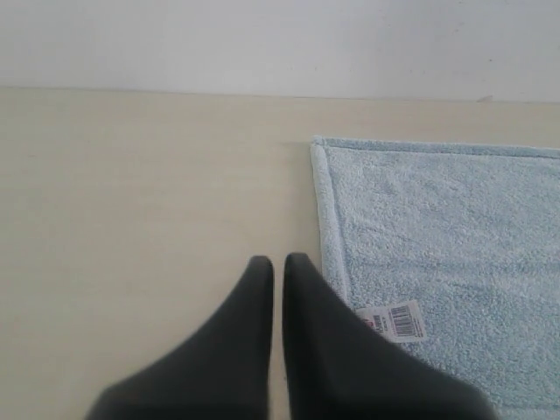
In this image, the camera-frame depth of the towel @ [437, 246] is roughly 39.8cm.
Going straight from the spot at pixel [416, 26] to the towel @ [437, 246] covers 36.8cm.
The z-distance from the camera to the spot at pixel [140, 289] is 34.7cm.
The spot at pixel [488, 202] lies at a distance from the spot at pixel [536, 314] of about 14.8cm.
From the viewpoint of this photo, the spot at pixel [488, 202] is 46.0cm away.
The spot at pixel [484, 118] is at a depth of 63.6cm.
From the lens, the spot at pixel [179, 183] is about 47.1cm away.
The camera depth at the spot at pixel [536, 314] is 33.9cm.
